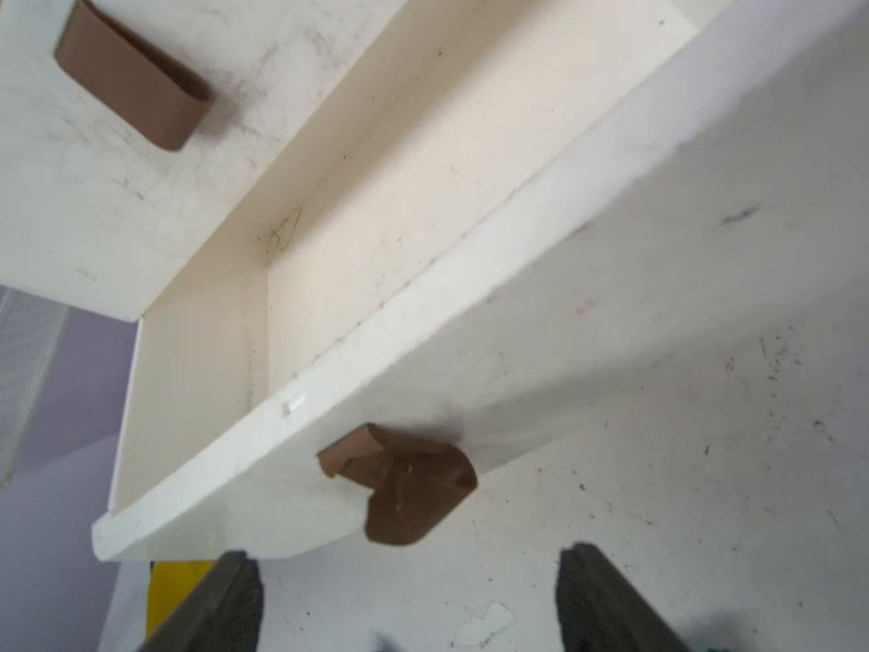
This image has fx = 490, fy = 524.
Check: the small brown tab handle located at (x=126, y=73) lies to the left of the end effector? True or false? True
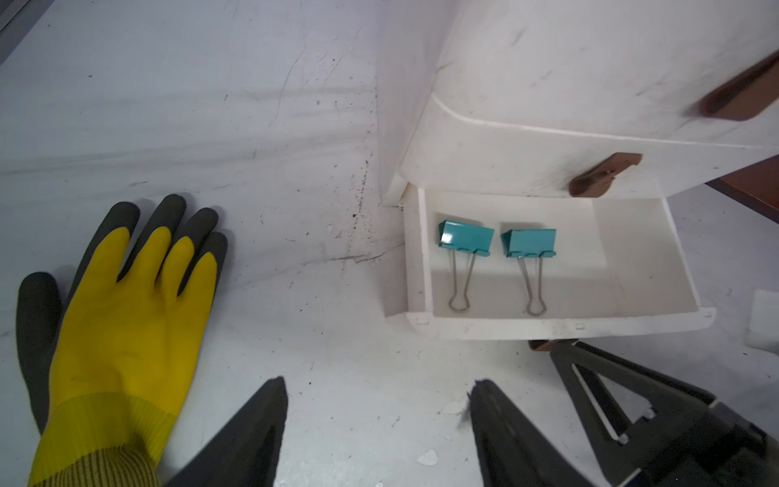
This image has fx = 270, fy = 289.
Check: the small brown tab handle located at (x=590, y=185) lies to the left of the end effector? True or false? False
